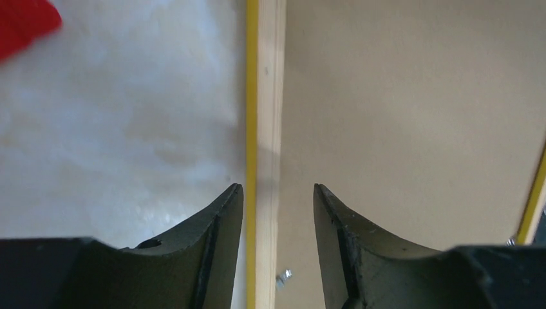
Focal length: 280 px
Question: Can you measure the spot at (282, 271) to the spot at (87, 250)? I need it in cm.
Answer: 19.8 cm

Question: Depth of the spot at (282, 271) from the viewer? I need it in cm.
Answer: 21.3 cm

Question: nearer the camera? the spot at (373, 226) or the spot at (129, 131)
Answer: The spot at (373, 226)

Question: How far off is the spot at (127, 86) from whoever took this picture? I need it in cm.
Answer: 14.2 cm

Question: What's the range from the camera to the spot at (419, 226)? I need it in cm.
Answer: 25.4 cm

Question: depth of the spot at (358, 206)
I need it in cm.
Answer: 22.1 cm

